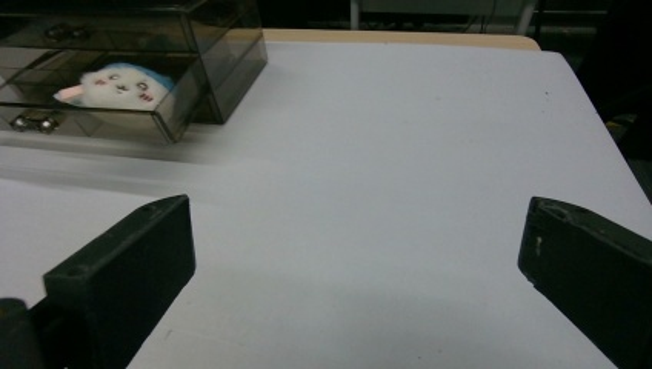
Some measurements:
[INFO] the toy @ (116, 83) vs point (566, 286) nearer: Point (566, 286)
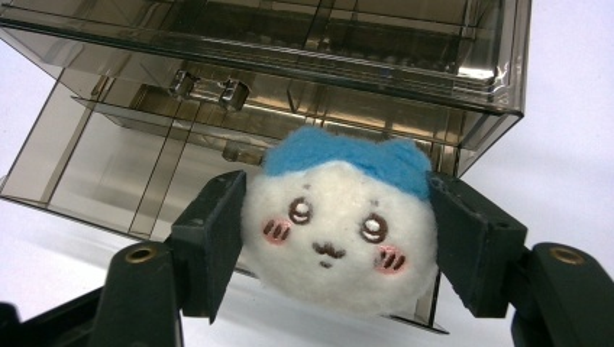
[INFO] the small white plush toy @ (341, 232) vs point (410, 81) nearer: The small white plush toy @ (341, 232)
